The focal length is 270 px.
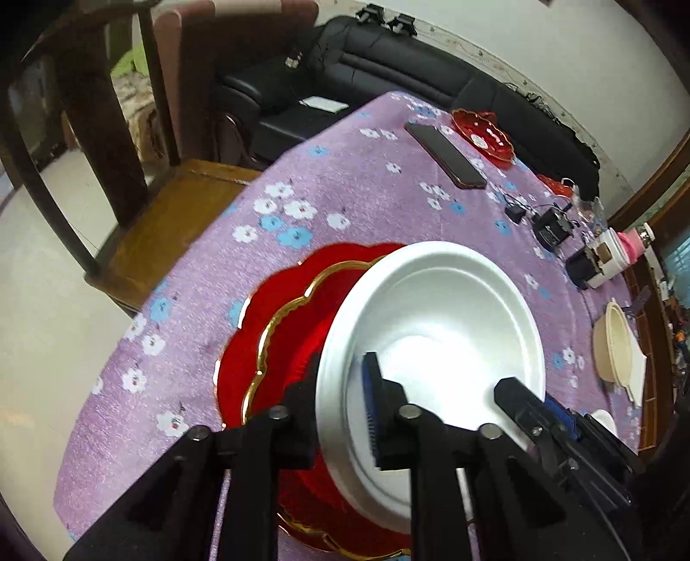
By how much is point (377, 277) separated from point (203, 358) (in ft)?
0.41

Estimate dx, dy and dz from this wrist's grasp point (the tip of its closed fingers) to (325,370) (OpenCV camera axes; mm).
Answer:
(-6, -8, -45)

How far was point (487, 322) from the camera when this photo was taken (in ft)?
0.46

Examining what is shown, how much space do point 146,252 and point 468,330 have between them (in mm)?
583

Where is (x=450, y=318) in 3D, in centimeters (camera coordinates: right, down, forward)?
(6.0, 1.5, 14.2)

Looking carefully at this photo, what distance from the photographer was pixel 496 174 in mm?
395

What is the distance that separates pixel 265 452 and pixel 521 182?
58.3 cm

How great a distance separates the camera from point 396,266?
0.10m

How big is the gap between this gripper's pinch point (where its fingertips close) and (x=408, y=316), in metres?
0.04

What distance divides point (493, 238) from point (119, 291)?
2.145 ft

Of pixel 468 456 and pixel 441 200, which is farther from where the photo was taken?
pixel 441 200

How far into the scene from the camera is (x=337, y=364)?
0.09 m

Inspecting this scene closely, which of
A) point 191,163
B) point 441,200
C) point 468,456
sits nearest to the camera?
point 468,456

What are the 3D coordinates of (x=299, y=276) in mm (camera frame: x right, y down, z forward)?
(-25, -8, 147)

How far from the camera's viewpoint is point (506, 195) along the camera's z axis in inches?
14.71

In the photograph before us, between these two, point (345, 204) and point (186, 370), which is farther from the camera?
point (345, 204)

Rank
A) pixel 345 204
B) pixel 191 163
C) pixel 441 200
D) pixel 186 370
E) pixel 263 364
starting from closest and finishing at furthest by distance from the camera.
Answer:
1. pixel 263 364
2. pixel 186 370
3. pixel 345 204
4. pixel 441 200
5. pixel 191 163

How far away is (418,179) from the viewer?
12.06 inches

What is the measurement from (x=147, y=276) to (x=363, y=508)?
1.772 feet

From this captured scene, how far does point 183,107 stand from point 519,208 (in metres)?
1.20

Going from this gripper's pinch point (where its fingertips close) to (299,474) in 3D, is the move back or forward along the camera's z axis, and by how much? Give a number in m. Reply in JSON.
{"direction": "back", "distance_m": 0.029}

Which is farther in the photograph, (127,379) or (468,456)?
(127,379)

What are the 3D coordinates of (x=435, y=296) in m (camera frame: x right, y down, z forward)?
(0.047, 0.003, 0.133)

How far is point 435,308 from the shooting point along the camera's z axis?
0.14 metres

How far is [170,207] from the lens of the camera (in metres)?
0.50

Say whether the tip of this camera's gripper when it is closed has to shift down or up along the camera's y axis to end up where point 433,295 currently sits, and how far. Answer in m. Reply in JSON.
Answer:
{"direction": "up", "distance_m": 0.032}

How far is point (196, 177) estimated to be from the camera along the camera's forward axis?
559mm
